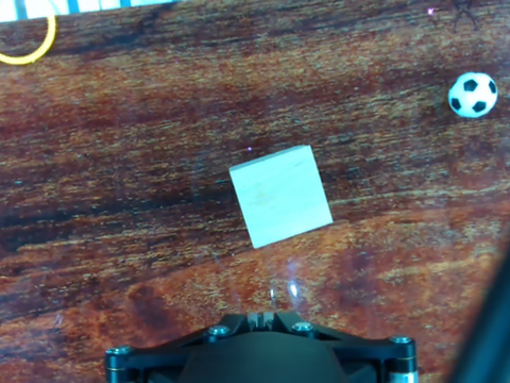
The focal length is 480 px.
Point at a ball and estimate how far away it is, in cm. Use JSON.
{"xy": [474, 92], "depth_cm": 37.2}
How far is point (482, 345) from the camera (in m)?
0.431
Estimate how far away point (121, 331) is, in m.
0.406
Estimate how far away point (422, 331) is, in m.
0.426
